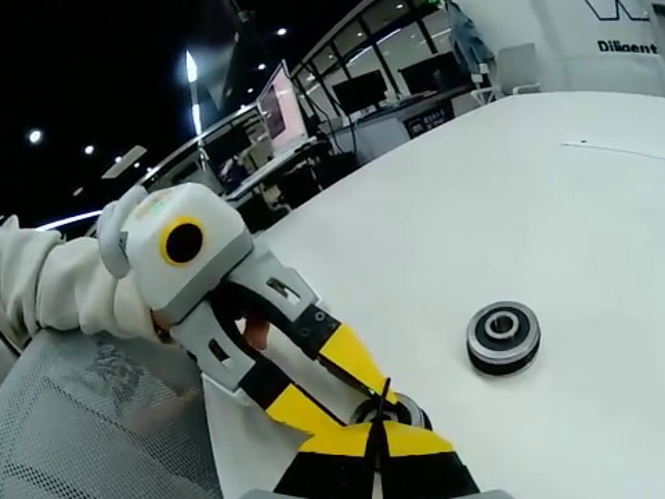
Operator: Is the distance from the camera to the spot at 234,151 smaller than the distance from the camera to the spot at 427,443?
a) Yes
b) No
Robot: b
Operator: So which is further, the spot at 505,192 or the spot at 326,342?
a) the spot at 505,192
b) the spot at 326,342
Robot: a
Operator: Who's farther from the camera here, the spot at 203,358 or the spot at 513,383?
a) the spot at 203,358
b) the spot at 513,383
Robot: a
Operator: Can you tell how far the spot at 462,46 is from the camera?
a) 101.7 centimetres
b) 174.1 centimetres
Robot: b
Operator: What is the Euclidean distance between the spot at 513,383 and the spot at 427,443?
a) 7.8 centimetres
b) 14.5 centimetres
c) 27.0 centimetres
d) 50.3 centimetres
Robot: a
